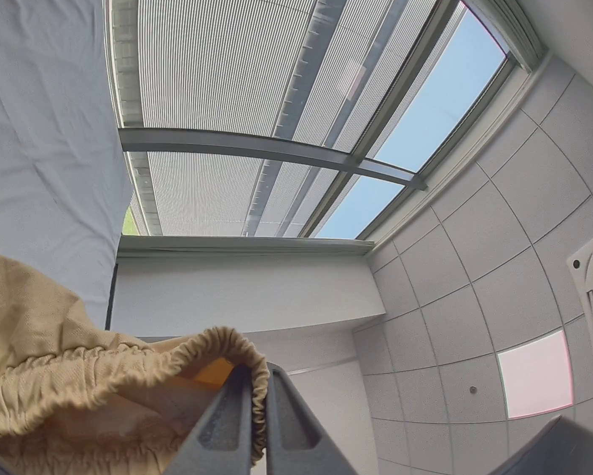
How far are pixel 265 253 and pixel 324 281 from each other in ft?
2.35

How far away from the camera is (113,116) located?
2.572ft

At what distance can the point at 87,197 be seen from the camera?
62.3 cm

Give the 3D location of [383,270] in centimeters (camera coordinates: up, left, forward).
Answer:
(-37.9, -105.9, 259.1)

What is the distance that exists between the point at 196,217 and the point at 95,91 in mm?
1237

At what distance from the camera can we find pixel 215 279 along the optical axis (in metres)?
1.90

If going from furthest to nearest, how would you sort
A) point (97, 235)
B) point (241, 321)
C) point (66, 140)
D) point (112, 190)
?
point (241, 321) → point (112, 190) → point (97, 235) → point (66, 140)

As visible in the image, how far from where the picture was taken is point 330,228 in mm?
2507

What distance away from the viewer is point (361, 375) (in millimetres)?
2556

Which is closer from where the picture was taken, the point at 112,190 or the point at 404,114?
the point at 112,190

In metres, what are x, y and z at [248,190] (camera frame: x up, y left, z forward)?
(0.369, 0.368, 1.666)

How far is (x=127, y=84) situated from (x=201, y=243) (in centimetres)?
136.1

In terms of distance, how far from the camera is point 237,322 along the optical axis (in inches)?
70.35

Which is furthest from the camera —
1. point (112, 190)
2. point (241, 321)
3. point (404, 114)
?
point (241, 321)

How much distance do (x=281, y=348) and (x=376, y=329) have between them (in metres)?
1.19

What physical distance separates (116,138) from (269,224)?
1479 millimetres

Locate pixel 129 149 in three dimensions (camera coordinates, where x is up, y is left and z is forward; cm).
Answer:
(54.8, 96.2, 100.7)

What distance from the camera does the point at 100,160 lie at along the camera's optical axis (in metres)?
0.71

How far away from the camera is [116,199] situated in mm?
951

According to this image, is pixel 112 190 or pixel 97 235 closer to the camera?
pixel 97 235

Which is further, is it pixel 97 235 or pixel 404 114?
pixel 404 114

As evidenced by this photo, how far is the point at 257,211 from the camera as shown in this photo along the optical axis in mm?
1897

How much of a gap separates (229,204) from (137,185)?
73.0 centimetres
